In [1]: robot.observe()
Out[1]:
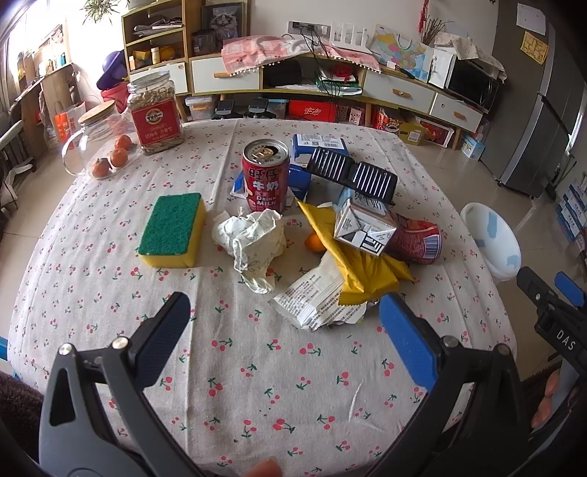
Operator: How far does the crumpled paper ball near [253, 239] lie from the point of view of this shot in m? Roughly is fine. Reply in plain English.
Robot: The crumpled paper ball near [253, 239] is at a depth of 0.20 meters.
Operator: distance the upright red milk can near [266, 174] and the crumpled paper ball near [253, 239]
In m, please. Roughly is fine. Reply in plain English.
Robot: The crumpled paper ball near [253, 239] lies at a distance from the upright red milk can near [266, 174] of about 0.07 meters.
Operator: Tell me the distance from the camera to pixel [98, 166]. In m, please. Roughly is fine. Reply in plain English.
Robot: The range from the camera to pixel [98, 166] is 0.30 meters.
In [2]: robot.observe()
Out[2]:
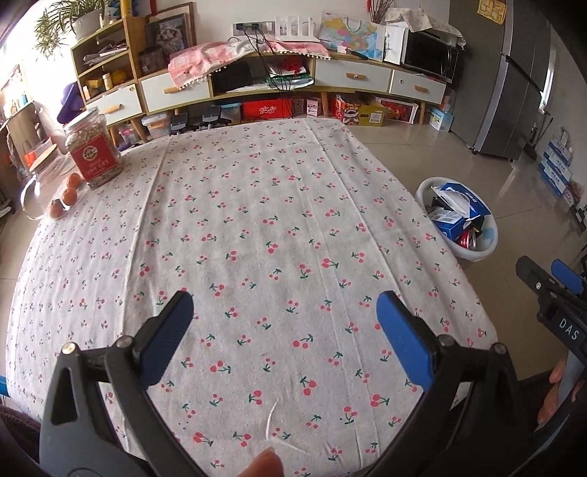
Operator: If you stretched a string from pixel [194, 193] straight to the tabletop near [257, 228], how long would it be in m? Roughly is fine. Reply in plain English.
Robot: A string stretched from pixel [194, 193] to the tabletop near [257, 228] would measure 0.12 meters.
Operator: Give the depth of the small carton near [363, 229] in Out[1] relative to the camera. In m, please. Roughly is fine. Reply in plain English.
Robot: The small carton near [363, 229] in Out[1] appears at a camera distance of 0.19 meters.
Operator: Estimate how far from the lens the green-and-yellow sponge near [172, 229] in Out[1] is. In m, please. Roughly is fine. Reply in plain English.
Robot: The distance from the camera to the green-and-yellow sponge near [172, 229] in Out[1] is 0.22 meters.
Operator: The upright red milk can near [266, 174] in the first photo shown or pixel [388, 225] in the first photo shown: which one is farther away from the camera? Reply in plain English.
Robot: Of the upright red milk can near [266, 174] in the first photo shown and pixel [388, 225] in the first photo shown, the more distant from the viewpoint is the upright red milk can near [266, 174] in the first photo shown.
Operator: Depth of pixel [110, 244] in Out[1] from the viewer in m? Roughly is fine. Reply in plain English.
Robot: The camera's distance to pixel [110, 244] in Out[1] comes out to 0.23 meters.
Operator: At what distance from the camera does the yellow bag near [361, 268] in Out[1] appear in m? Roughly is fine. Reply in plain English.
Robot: Along the camera's viewing axis, the yellow bag near [361, 268] in Out[1] is 0.19 meters out.
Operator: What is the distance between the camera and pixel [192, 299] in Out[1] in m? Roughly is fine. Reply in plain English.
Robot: Pixel [192, 299] in Out[1] sits 0.20 meters from the camera.
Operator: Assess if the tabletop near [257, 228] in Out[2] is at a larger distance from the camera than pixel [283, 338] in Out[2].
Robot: Yep.
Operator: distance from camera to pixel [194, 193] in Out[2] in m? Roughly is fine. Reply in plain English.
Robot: Measured from the camera, pixel [194, 193] in Out[2] is 0.32 meters away.
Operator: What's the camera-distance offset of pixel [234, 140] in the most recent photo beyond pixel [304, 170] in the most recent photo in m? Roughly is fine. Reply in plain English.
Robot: Pixel [234, 140] in the most recent photo is more remote from the camera than pixel [304, 170] in the most recent photo by 0.06 meters.
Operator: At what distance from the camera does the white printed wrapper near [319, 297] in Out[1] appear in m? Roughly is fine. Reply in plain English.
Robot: The range from the camera to the white printed wrapper near [319, 297] in Out[1] is 0.20 meters.
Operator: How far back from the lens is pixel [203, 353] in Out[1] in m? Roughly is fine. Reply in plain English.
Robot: Along the camera's viewing axis, pixel [203, 353] in Out[1] is 0.17 meters out.
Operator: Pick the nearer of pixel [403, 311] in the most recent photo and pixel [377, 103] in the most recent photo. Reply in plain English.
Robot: When pixel [403, 311] in the most recent photo and pixel [377, 103] in the most recent photo are compared by distance to the camera, the closer is pixel [403, 311] in the most recent photo.
